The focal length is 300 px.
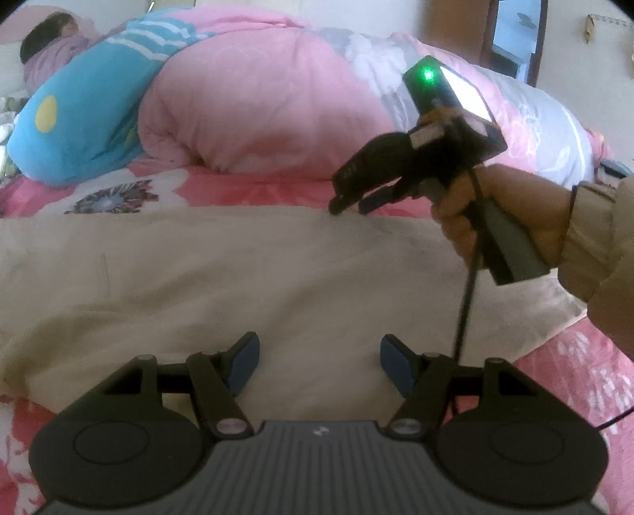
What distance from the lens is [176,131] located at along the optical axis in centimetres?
35.2

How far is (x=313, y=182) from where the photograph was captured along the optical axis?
15.92 inches

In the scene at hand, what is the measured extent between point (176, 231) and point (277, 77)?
0.24 m

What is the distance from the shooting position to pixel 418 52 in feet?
1.17

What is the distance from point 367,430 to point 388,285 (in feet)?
0.61

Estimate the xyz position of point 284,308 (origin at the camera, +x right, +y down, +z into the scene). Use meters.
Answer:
(-0.023, 0.025, 0.200)

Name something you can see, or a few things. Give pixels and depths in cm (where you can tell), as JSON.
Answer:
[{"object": "bed", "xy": [246, 186], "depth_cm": 37.4}, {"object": "pink quilt", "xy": [258, 99], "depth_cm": 31.6}, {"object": "blue pillow", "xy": [79, 119]}, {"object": "beige cloth", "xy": [222, 277], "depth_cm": 21.4}, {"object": "beige sleeve", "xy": [594, 246]}]

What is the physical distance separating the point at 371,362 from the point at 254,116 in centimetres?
31.1

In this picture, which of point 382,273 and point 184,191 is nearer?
point 382,273

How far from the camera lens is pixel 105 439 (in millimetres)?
46

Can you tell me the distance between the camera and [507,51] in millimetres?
1839

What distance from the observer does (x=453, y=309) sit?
226mm

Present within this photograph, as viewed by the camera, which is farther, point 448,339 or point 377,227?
point 377,227

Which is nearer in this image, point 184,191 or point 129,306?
point 129,306

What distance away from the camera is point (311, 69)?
33.4 cm

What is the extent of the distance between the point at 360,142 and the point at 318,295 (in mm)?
270

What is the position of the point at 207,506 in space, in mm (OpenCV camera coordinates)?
(-19, 40, 36)

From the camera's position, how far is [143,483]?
0.124 feet
